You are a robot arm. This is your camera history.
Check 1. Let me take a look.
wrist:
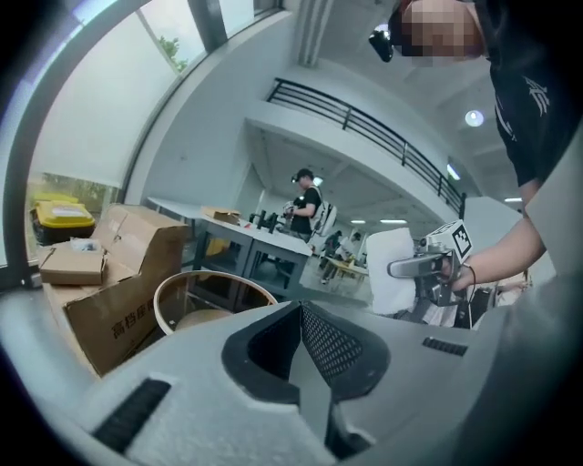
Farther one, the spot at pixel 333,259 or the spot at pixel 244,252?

the spot at pixel 333,259

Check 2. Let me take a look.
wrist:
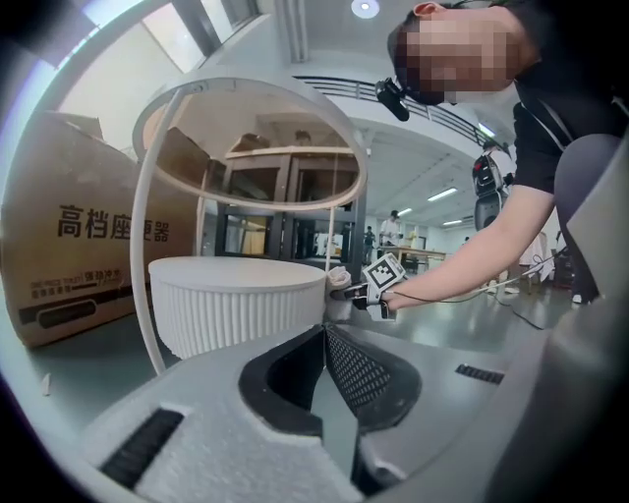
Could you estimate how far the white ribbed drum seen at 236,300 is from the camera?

around 7 in

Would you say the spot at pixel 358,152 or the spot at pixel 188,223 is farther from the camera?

the spot at pixel 188,223

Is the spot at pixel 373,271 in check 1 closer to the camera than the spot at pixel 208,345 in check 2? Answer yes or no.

no

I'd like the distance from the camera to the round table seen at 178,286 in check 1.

around 27 in

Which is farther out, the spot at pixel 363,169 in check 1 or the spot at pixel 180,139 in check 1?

the spot at pixel 363,169 in check 1

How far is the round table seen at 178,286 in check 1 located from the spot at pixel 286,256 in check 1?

around 29 in

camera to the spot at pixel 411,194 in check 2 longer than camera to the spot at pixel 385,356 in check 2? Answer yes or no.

yes

